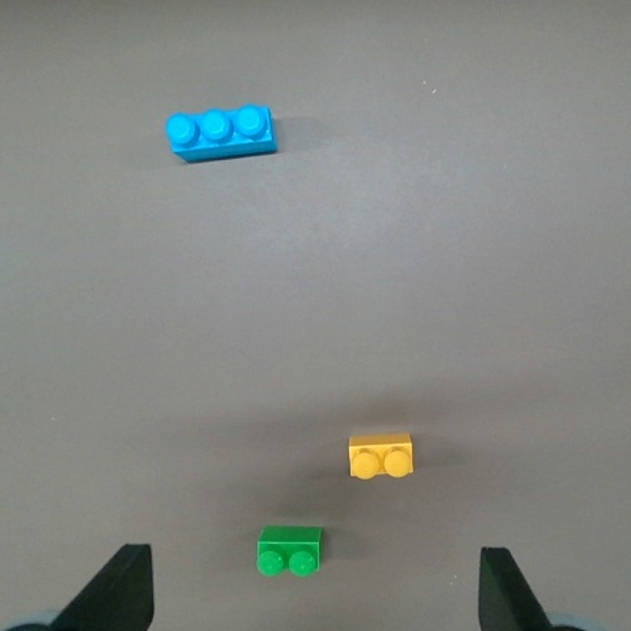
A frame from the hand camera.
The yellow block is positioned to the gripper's right.
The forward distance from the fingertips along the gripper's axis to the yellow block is 38.8 cm.
